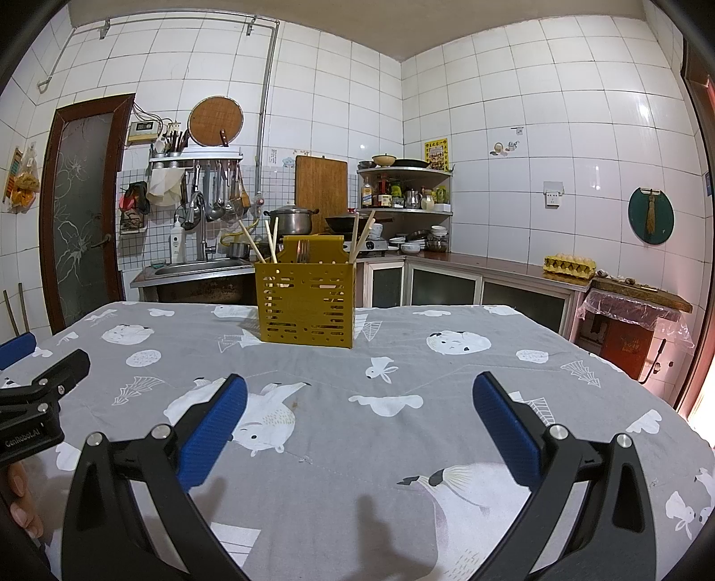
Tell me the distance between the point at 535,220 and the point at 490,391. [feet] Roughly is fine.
roughly 6 feet

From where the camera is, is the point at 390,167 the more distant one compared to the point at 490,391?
yes

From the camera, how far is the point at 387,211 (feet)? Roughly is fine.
roughly 6 feet

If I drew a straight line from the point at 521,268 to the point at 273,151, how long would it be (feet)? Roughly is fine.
roughly 6 feet

